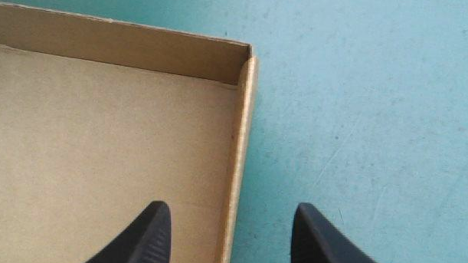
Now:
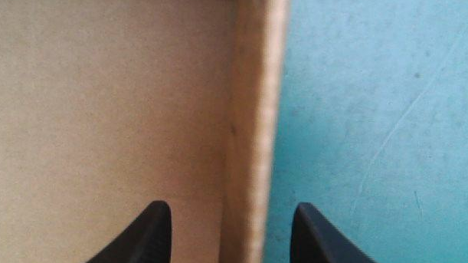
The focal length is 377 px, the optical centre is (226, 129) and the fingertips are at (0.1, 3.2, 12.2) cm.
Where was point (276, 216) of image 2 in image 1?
[254, 221]
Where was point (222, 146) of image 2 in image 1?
[224, 172]
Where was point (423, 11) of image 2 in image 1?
[339, 102]
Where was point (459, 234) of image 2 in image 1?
[368, 237]
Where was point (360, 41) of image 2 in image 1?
[304, 116]
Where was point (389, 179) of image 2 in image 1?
[323, 199]
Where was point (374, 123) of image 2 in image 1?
[313, 164]
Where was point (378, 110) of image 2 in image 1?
[315, 156]
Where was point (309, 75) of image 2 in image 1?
[275, 134]
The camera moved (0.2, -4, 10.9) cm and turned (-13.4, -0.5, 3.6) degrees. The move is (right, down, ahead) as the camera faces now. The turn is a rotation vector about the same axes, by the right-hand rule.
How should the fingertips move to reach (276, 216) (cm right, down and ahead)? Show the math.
In image 1: (254, 221)
Lens distortion: small
Without the rotation = (254, 221) rotated by (13.4, 0.5, -3.6) degrees = (259, 129)
Shift in y = 129 - 216 = -87 px
Pixels from centre = 129 - 129 = 0 px
Depth = (focal length × move down - pixels from centre × move ahead) / shift = (377 × (-4) - 0 × 10.9) / (-87) = (-1508 - 0) / (-87) = -1508 / (-87) = 17.3 cm
Right of the camera = (x - centre x) × depth / focal length = (276 - 226) × 17.3 / 377 = 2.3 cm
Down from the camera = (y - centre y) × depth / focal length = (216 - 129) × 17.3 / 377 = 4.0 cm
From the fingertips = (right, down, depth) - fingertips = (2.3, 4.0, 17.3) - (0.1, 3.2, 12.2) = (2.2, 0.8, 5.1) cm
Between the fingers? no
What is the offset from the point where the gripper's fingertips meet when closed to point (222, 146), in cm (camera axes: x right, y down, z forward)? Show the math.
In image 1: (224, 172)
Lens distortion: small
Without the rotation = (224, 172) rotated by (13.4, 0.5, -3.6) degrees = (227, 83)
Shift in y = 83 - 146 = -63 px
Pixels from centre = 83 - 129 = -46 px
Depth = (focal length × move down - pixels from centre × move ahead) / shift = (377 × (-4) - (-46) × 10.9) / (-63) = (-1508 - (-501.4)) / (-63) = -1006.6 / (-63) = 16.0 cm
Right of the camera = (x - centre x) × depth / focal length = (222 - 226) × 16.0 / 377 = -0.2 cm
Down from the camera = (y - centre y) × depth / focal length = (146 - 129) × 16.0 / 377 = 0.7 cm
From the fingertips = (right, down, depth) - fingertips = (-0.2, 0.7, 16.0) - (0.1, 3.2, 12.2) = (-0.3, -2.5, 3.8) cm
Between the fingers? no
